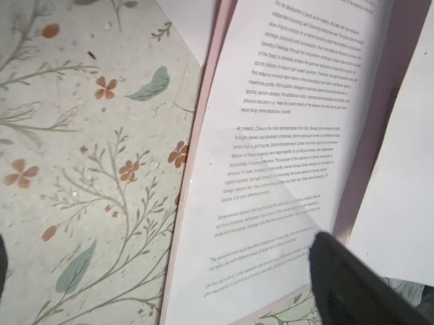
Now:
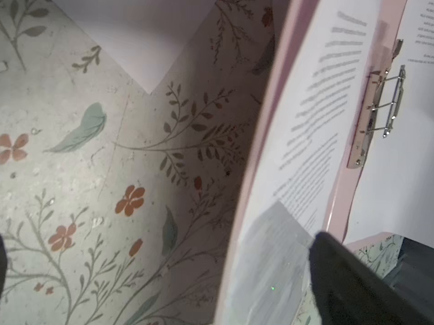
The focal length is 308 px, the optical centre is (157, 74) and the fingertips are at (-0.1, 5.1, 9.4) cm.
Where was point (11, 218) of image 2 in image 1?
[97, 144]
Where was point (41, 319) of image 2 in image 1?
[106, 238]
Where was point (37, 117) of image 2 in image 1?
[124, 68]
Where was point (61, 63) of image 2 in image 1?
[144, 31]
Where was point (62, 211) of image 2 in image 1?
[131, 148]
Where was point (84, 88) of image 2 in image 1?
[157, 53]
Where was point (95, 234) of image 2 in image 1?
[151, 176]
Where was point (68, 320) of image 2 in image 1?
[124, 246]
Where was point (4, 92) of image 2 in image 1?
[106, 45]
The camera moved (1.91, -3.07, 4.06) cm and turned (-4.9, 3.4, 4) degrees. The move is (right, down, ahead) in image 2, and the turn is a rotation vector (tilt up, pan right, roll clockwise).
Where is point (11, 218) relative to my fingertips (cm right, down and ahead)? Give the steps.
Match in image 1: (97, 144)
Lens distortion: small
Without the rotation = (97, 144) rotated by (4.9, -3.4, -4) degrees = (83, 122)
Shift in y = 122 − 218 = -96 px
Pixels from centre = 122 − 74 = 48 px
Depth = (focal length × move down − pixels from centre × move ahead) ÷ shift = (308 × (-3.07) − 48 × 4.06) ÷ (-96) = (-945.56 − 194.88) ÷ (-96) = -1140.44 ÷ (-96) = 11.9 cm
Right of the camera ≈ -5.6 cm
Down from the camera ≈ 5.2 cm
Offset = (right, down, depth) − fingertips = (-5.6, 5.2, 11.9) − (-0.1, 5.1, 9.4) = (-5.5, 0.1, 2.5) cm
Between the fingers? no
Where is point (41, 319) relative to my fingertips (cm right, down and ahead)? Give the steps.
Match in image 1: (106, 238)
Lens distortion: small
Without the rotation = (106, 238) rotated by (4.9, -3.4, -4) degrees = (100, 211)
Shift in y = 211 − 319 = -108 px
Pixels from centre = 211 − 74 = 137 px
Depth = (focal length × move down − pixels from centre × move ahead) ÷ shift = (308 × (-3.07) − 137 × 4.06) ÷ (-108) = (-945.56 − 556.22) ÷ (-108) = -1501.78 ÷ (-108) = 13.9 cm
Right of the camera ≈ -5.2 cm
Down from the camera ≈ 10.4 cm
Offset = (right, down, depth) − fingertips = (-5.2, 10.4, 13.9) − (-0.1, 5.1, 9.4) = (-5.1, 5.3, 4.5) cm
Between the fingers? no
